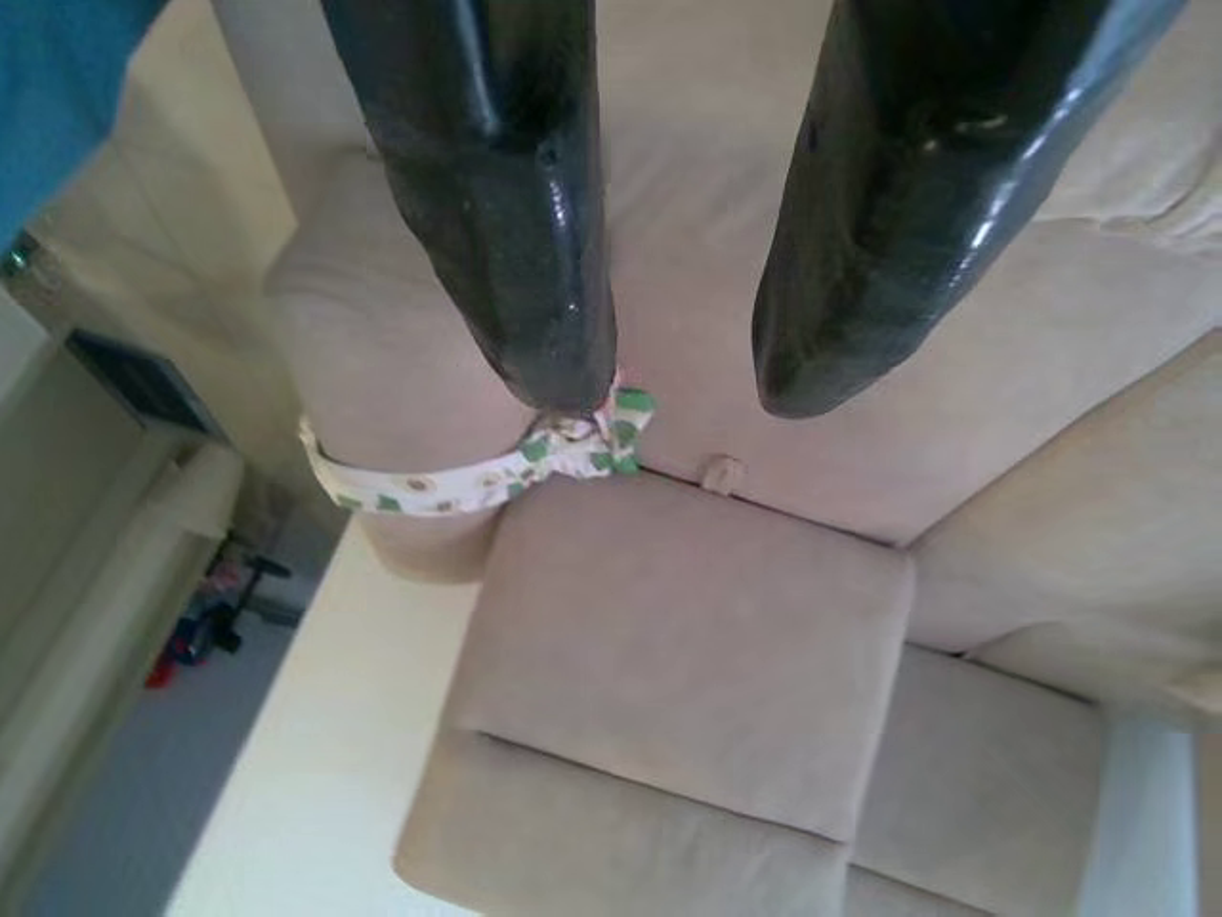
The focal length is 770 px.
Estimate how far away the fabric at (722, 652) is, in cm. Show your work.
Physical size ≈ 56.7 cm
Endpoints: (485, 580), (887, 702)
Apparent size = √((887 − 485)² + (702 − 580)²) = 420 px
Depth = focal length × physical size / apparent size = 770 × 56.7 / 420 = 104.0 cm
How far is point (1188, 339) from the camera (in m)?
0.676
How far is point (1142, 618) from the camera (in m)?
1.065
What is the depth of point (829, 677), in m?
1.030
